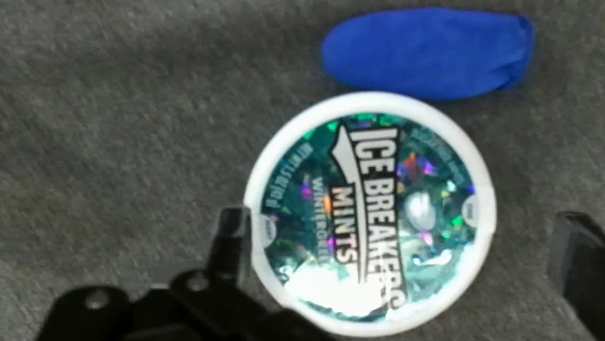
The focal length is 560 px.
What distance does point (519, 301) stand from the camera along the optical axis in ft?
0.66

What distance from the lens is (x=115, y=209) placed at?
0.19 meters

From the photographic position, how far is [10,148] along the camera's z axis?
7.26 inches

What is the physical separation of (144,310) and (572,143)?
0.15 metres

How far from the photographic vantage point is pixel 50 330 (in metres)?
0.10

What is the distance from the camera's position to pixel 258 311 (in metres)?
0.10

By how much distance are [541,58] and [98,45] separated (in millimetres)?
142

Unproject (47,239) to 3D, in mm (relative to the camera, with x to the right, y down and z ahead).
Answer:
(-87, 23, 191)

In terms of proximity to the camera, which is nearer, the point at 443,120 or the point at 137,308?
the point at 137,308

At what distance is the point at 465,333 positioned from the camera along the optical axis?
0.20m

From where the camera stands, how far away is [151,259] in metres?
0.19

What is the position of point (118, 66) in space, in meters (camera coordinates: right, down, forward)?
(-0.059, -0.033, 0.180)

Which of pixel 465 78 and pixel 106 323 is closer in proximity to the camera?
pixel 106 323

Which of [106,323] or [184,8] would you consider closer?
[106,323]

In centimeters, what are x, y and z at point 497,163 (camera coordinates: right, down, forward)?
(6.6, -0.2, 19.1)

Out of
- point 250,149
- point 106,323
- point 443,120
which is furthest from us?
point 250,149

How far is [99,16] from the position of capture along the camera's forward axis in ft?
0.58

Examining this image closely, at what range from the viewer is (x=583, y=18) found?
181 mm

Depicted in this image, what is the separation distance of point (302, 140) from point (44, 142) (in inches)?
3.40

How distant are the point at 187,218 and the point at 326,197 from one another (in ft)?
0.17

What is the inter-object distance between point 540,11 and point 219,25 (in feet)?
0.34

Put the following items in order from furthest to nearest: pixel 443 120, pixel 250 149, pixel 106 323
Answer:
pixel 250 149 > pixel 443 120 > pixel 106 323
